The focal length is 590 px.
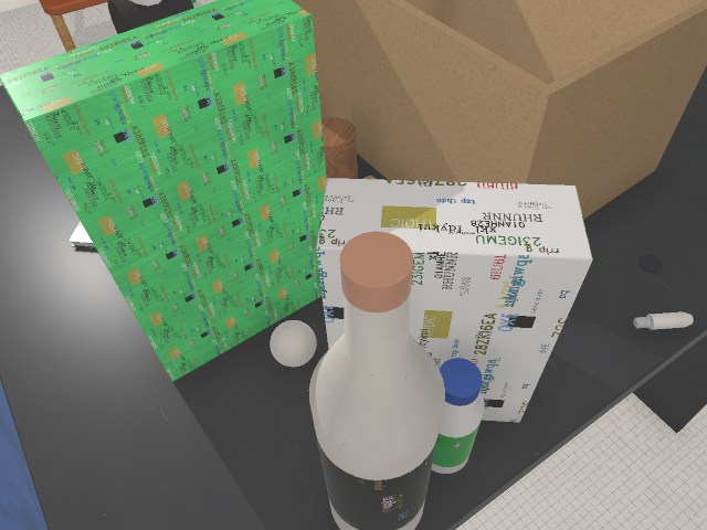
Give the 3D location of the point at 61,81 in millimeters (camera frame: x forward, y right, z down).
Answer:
(337, -169, -106)

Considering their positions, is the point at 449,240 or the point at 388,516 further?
the point at 388,516

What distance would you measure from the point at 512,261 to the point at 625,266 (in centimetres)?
33.1

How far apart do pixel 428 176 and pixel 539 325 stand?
279 millimetres

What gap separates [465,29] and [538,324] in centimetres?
58.1

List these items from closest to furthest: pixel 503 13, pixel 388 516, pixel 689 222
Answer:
pixel 388 516 < pixel 689 222 < pixel 503 13

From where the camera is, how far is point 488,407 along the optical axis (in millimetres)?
490

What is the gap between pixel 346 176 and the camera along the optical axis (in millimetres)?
679

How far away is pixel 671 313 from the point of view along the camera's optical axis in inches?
21.98

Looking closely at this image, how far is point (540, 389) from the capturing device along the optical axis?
52.7cm

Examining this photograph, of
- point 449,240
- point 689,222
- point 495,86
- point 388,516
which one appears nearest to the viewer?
point 449,240

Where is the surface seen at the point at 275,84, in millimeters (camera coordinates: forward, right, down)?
(396, -53, -122)

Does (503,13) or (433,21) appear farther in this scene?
(503,13)

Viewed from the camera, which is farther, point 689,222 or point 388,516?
point 689,222

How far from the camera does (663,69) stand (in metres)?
0.534

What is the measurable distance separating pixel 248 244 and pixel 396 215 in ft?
0.547

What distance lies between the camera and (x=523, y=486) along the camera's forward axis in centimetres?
130.2

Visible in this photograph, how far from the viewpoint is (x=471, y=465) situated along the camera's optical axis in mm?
485

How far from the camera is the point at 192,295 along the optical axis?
482mm

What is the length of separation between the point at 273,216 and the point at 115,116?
0.162 m

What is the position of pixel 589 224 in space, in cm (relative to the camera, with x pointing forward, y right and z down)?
(65.0, 26.2, -4.5)

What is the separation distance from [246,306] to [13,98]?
262 millimetres

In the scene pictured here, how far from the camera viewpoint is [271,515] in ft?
1.527
